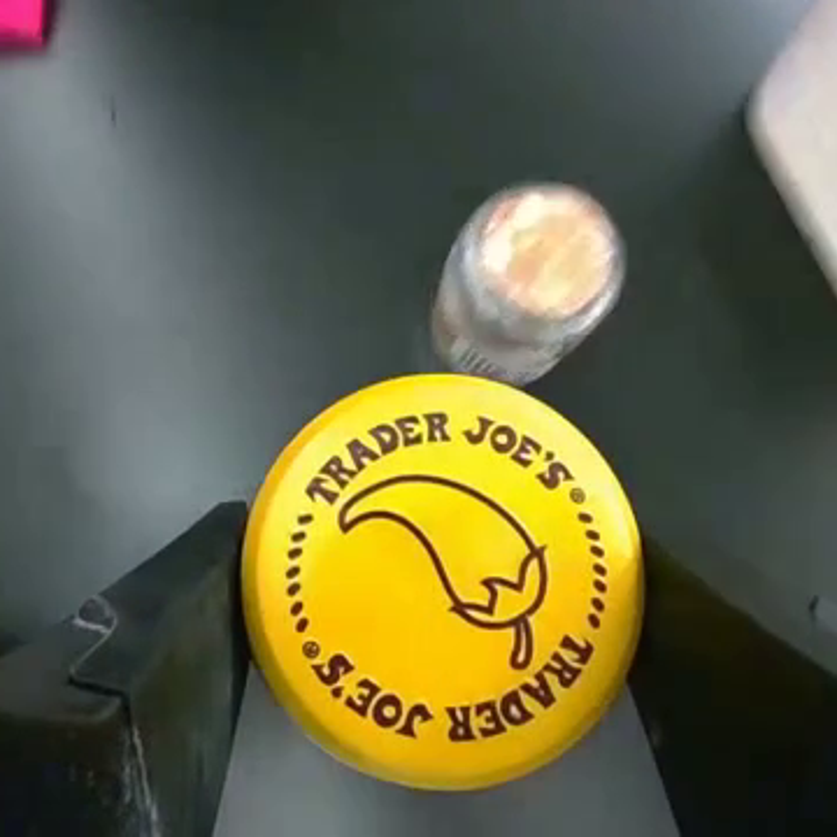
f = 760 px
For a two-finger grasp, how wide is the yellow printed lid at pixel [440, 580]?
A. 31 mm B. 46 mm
B
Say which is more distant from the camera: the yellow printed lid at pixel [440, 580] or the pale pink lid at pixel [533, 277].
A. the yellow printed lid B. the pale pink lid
B
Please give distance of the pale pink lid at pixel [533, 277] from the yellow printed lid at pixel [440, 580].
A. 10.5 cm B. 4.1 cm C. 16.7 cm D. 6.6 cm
A
